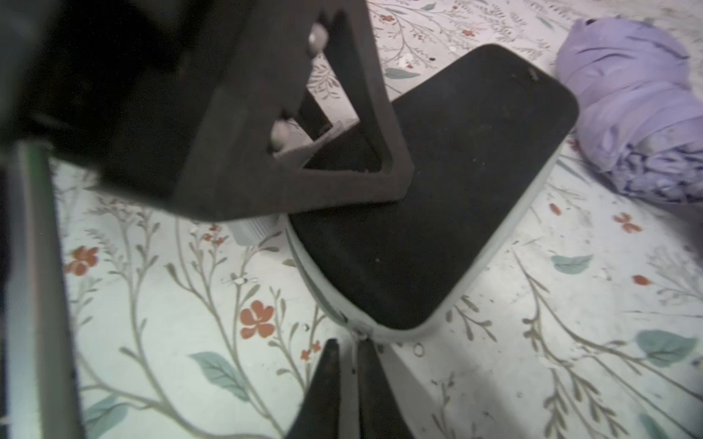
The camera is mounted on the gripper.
Find the depth of pixel (516, 56).
A) 9.5 centimetres
B) 15.5 centimetres
C) 25.2 centimetres
D) 41.1 centimetres
-> B
Is the camera closer to pixel (312, 362) than to pixel (82, 212)?
A) Yes
B) No
-> A
I'd like the distance from the camera to pixel (620, 32).
A) 17.8 centimetres
B) 30.5 centimetres
-> A
Report the depth value at pixel (376, 205).
A) 6.6 centimetres
B) 4.3 centimetres
C) 10.2 centimetres
D) 15.7 centimetres
-> C
Quick one: depth of pixel (610, 413)?
A) 4.2 centimetres
B) 6.5 centimetres
C) 2.8 centimetres
D) 10.0 centimetres
-> D
Tell me how far into the scene pixel (469, 108) sits, measured from the camera.
A) 13.4 centimetres
B) 26.9 centimetres
-> A
Not the pixel distance, the real one: how far is pixel (469, 108) from pixel (620, 32)?
A) 3.9 centimetres
B) 15.5 centimetres
C) 2.0 centimetres
D) 7.8 centimetres
-> B
